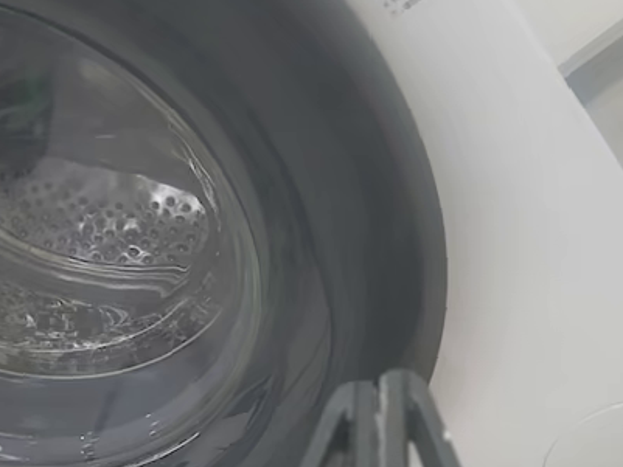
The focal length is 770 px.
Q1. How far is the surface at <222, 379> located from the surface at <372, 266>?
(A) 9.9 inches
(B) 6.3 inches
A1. (B)

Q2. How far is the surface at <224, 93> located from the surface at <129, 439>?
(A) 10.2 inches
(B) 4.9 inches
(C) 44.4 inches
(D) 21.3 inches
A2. (A)

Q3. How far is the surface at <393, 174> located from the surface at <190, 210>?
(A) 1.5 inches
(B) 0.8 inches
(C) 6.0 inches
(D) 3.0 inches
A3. (C)

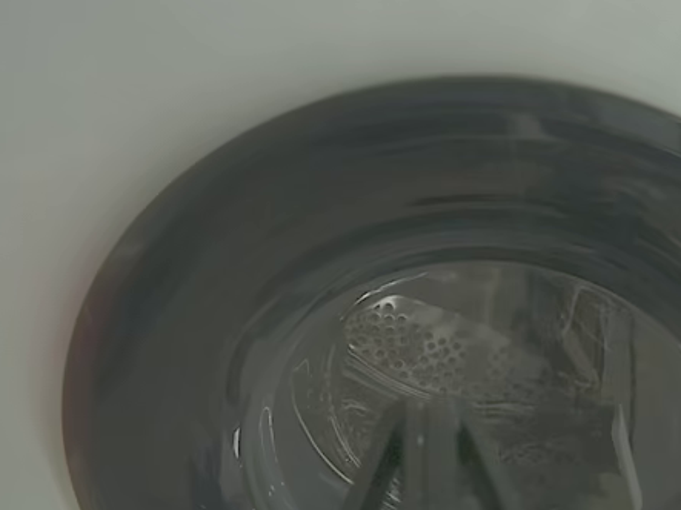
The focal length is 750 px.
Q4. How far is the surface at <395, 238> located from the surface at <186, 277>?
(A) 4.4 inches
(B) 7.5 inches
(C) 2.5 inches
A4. (A)

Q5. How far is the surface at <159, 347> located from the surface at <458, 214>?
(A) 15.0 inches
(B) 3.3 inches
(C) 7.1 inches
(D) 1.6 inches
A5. (C)

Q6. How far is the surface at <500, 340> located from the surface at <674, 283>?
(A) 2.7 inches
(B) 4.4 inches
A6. (B)

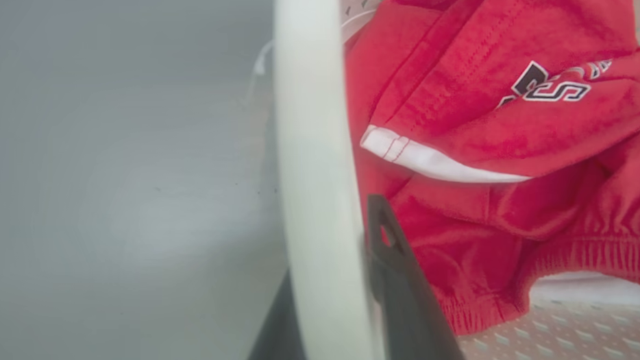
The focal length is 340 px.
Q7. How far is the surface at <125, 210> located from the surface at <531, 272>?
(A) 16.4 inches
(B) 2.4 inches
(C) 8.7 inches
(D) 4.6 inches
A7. (C)

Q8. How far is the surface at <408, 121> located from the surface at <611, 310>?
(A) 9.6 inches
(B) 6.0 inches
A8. (B)

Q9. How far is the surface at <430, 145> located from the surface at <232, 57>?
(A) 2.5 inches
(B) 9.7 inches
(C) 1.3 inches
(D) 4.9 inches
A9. (D)

